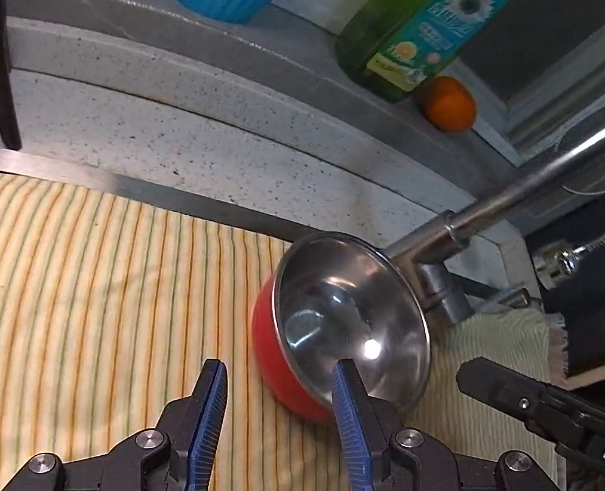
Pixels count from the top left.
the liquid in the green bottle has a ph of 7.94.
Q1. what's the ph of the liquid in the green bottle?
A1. ph 7.94

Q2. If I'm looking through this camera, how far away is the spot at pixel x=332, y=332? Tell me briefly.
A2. 228 mm or so.

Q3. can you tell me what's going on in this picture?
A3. a robot gripper is reaching toward a metal-lined bowl on a striped cloth, with a bottle and a round fruit on the ledge behind it.

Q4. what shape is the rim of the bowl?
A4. the rim is round.

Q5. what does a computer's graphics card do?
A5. it handles drawing the images that show up on the screen.

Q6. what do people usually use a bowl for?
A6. it's normally used for holding or mixing food.

